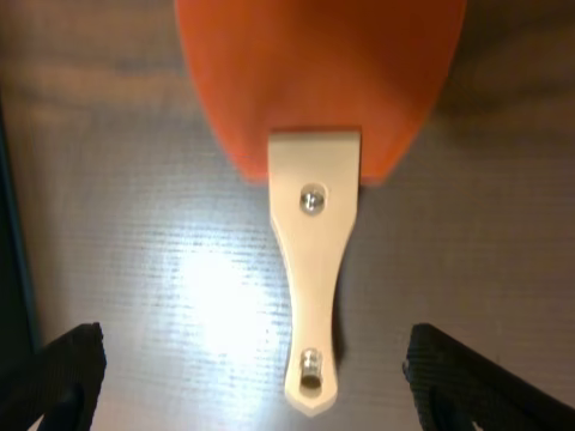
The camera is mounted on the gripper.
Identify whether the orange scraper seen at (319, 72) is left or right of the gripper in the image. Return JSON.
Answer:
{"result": "right"}
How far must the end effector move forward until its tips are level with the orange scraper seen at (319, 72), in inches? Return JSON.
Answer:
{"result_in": 2.9}
